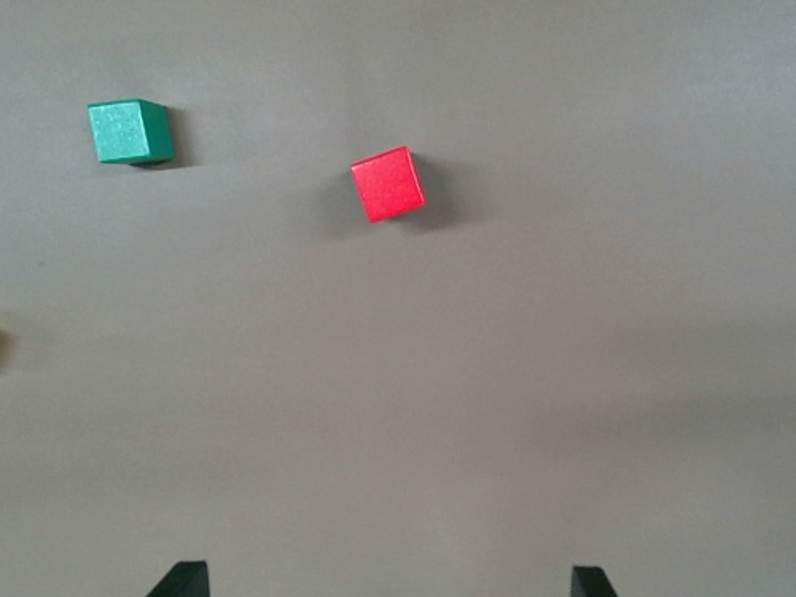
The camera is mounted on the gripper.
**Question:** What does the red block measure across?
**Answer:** around 5.8 cm

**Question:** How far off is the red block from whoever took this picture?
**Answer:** around 54.5 cm

